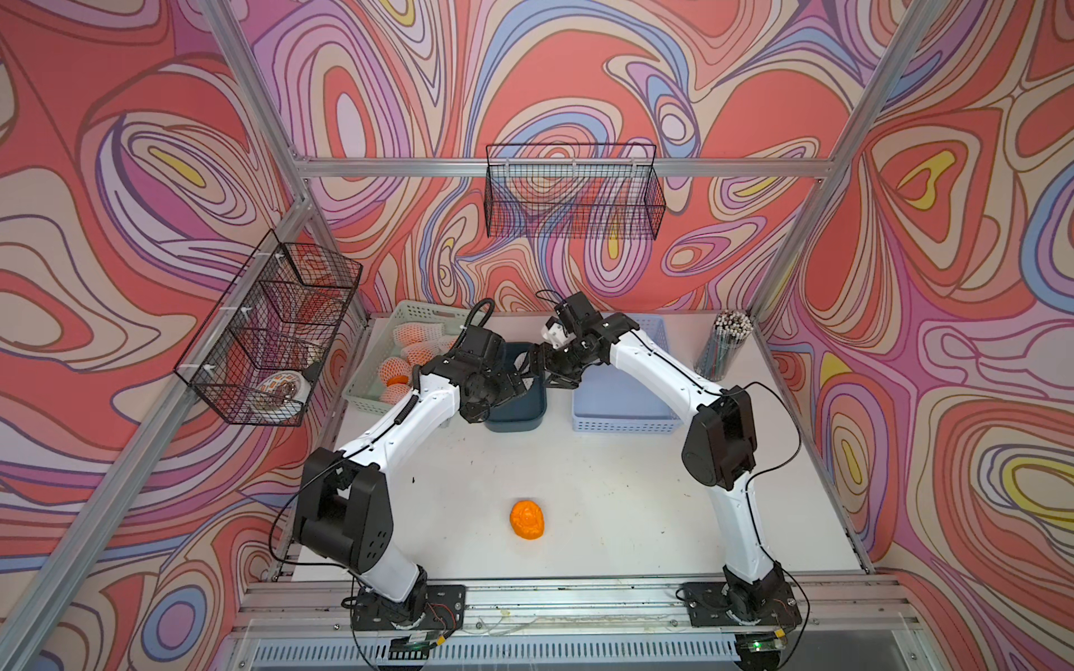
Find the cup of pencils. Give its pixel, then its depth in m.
(729, 330), 0.942 m
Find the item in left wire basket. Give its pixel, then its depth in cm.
(283, 392), 71.5 cm
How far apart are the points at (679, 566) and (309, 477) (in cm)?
68.2
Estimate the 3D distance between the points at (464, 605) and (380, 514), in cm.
40.8
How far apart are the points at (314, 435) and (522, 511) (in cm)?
56.8
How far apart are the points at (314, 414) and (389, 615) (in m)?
0.53
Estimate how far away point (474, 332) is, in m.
0.70
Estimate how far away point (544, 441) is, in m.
0.99
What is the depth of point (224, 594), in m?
0.71
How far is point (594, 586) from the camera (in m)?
0.78
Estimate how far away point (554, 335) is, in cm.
86.7
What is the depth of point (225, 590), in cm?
71.5
